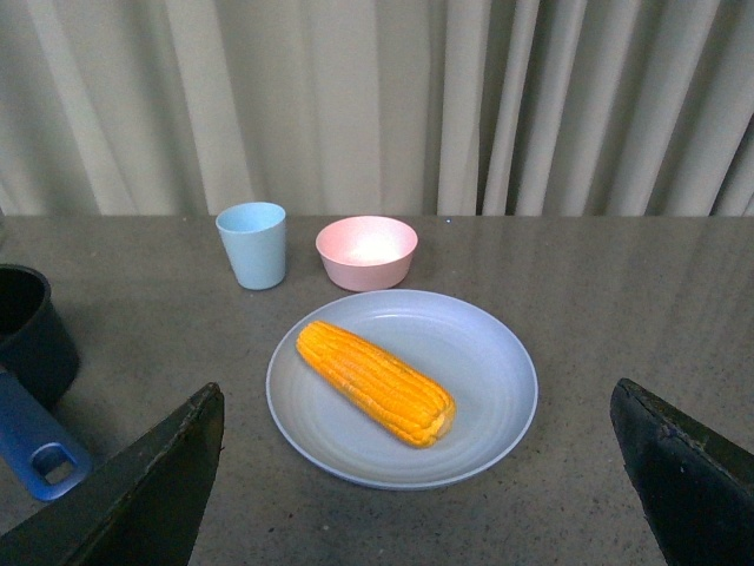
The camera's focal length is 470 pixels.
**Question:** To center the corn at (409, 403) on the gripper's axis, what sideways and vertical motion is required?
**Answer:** 15 mm to the right, 179 mm down.

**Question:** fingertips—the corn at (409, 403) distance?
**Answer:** 257 mm.

